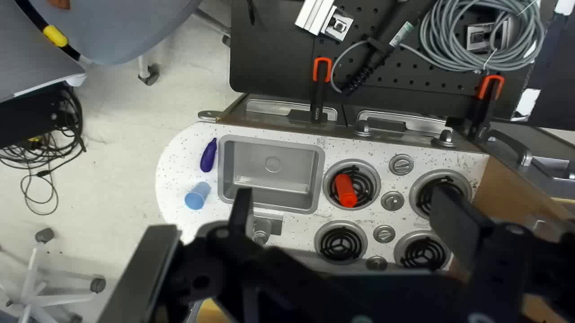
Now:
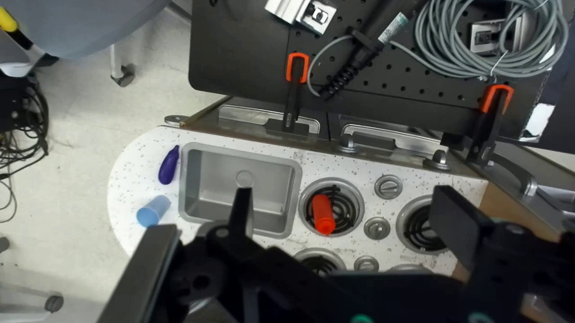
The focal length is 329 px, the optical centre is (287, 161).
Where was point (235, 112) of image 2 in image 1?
[260, 105]
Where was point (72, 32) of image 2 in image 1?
[115, 43]
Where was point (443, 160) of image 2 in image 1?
[448, 139]
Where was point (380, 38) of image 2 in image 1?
[391, 43]
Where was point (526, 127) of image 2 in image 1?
[517, 109]
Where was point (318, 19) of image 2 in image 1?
[338, 29]
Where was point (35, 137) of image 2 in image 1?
[71, 136]
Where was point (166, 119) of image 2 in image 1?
[199, 115]
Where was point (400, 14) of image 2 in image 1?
[406, 23]
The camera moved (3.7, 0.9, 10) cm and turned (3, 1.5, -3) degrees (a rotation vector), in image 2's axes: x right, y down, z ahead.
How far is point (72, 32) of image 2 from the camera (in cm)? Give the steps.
Match in image 1: (115, 43)
Lens distortion: small
Without the rotation = (115, 43) rotated by (-3, -1.5, 3) degrees = (113, 52)
Shift in x = 113 - 72 = 41 px
Pixels from centre = 113 - 287 = -174 px
Depth = (focal length * move right - pixels from centre * move ahead) / shift = (329 * 3.7 - (-174) * 10) / 41 = (1217.3 - (-1740)) / 41 = 2957.3 / 41 = 72.1 cm
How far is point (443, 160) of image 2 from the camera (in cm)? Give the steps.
Match in image 1: (448, 139)
Lens distortion: small
Without the rotation = (448, 139) rotated by (-3, -1.5, 3) degrees = (438, 165)
Shift in x = 438 - 443 = -5 px, too small to triangulate
Estimated depth ~ 65.6 cm
